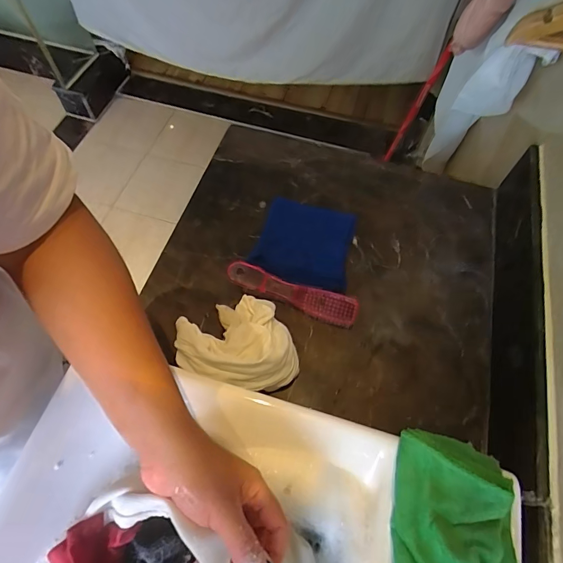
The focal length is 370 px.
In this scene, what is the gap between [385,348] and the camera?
519 mm

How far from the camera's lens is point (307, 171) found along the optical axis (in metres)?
0.657

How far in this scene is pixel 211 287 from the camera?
21.31 inches

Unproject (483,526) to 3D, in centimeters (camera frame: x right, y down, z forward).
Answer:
(16.0, 19.4, 29.6)

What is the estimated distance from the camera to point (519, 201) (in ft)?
1.864

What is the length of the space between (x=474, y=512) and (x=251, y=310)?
0.308m

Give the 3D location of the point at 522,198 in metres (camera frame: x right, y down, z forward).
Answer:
(0.361, -0.124, 0.562)

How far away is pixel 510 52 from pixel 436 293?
1.328 feet

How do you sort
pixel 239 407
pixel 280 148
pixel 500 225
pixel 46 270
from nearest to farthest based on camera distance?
1. pixel 46 270
2. pixel 239 407
3. pixel 500 225
4. pixel 280 148

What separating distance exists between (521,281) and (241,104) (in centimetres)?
140.4

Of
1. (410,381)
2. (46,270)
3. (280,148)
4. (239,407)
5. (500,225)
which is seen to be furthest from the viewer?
(280,148)

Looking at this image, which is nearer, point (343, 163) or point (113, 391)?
point (113, 391)

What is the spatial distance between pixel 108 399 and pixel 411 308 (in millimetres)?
410

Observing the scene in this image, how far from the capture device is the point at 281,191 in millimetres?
642

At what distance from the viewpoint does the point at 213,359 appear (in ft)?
1.367

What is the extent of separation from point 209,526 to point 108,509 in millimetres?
104

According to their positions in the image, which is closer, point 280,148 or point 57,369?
point 57,369

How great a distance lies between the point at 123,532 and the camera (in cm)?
29.1

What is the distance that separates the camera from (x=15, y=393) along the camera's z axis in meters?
0.332

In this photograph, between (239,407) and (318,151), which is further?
(318,151)

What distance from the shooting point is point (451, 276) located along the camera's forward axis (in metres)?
0.576

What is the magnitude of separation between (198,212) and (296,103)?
117.6 cm

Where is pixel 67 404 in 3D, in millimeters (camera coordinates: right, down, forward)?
(-201, 116, 353)
